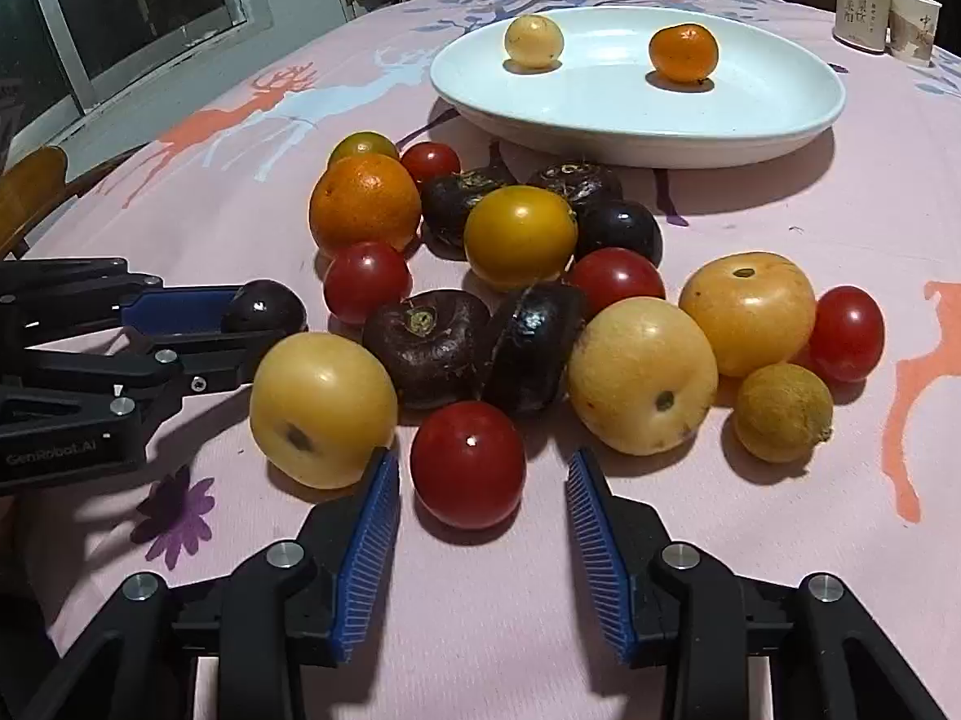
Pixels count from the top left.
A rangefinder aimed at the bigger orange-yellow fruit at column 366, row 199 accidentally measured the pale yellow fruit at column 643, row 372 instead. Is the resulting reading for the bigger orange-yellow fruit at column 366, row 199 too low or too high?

too low

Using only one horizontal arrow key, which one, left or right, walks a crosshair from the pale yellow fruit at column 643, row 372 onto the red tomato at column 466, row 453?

left

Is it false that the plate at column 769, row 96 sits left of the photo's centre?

yes

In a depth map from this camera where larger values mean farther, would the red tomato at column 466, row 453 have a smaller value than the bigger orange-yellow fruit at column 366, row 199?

yes

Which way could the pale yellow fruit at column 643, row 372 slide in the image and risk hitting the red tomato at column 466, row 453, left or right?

left

